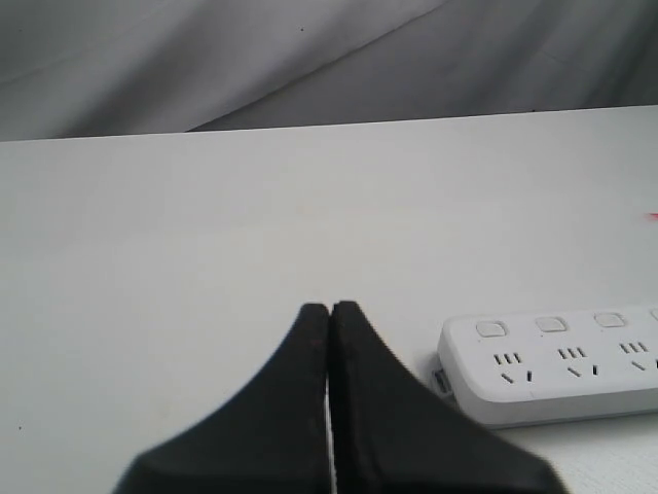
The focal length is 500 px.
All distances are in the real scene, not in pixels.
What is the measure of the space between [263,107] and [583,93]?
643 mm

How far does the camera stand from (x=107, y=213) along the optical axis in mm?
492

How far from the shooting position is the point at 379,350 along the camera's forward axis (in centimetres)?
9.3

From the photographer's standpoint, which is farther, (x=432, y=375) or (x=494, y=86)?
(x=494, y=86)

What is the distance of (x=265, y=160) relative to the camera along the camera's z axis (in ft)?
1.942

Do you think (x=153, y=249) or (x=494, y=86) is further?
(x=494, y=86)

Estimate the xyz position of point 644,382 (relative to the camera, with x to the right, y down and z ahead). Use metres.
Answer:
(0.180, 0.090, 0.290)

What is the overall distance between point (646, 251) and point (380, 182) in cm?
25.2

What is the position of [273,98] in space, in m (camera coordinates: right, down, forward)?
(-0.093, -0.221, 0.888)

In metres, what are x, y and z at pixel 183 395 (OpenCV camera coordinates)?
(-0.089, 0.106, 0.317)

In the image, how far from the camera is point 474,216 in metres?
0.492

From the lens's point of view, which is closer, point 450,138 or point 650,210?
point 650,210

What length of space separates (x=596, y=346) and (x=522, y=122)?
447 mm

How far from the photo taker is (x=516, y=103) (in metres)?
1.014

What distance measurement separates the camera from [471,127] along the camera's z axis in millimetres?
677

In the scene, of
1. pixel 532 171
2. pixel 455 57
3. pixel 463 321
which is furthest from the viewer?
pixel 455 57

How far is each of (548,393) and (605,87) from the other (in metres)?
0.942

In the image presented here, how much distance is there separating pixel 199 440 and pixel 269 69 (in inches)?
33.45

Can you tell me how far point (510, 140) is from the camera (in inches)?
25.33

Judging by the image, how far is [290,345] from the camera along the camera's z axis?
96 mm

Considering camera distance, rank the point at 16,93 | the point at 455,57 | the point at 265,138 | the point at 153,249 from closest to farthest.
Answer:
the point at 153,249 → the point at 265,138 → the point at 16,93 → the point at 455,57

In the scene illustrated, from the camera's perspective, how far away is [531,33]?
0.942 meters

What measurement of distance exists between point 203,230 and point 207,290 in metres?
0.087
